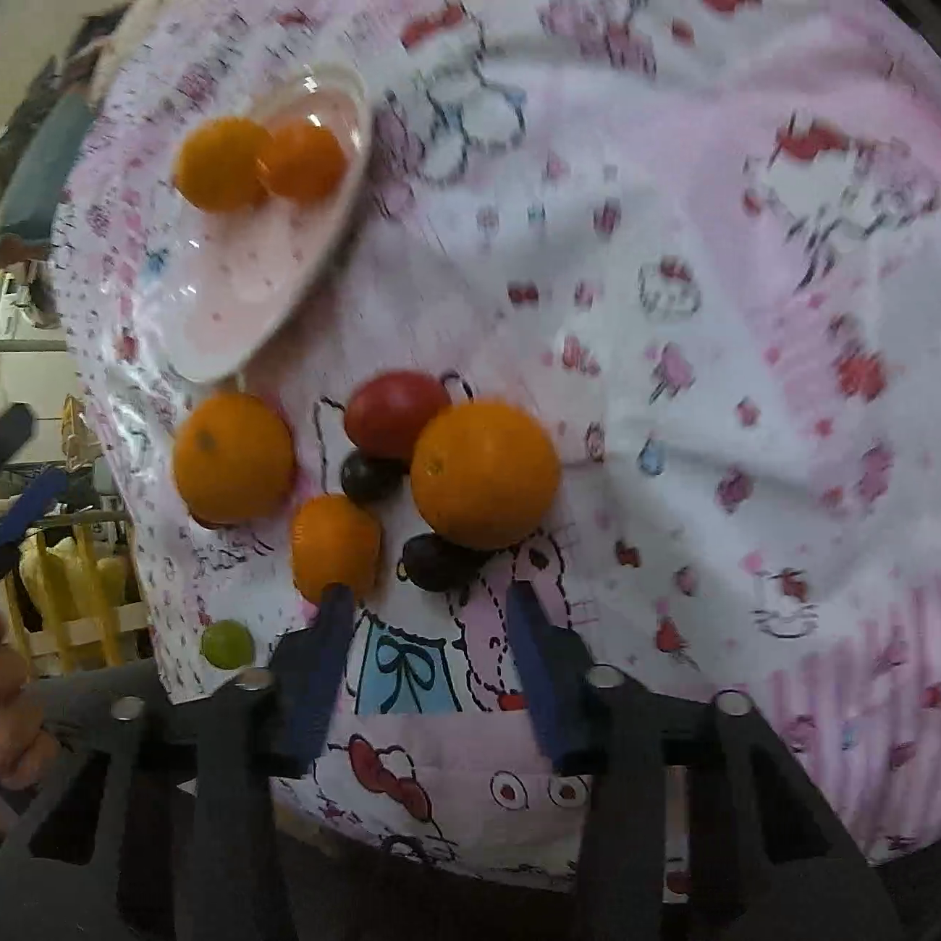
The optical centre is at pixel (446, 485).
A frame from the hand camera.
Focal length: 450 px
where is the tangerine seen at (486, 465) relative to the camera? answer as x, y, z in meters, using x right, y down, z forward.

0.014, -0.004, 0.113

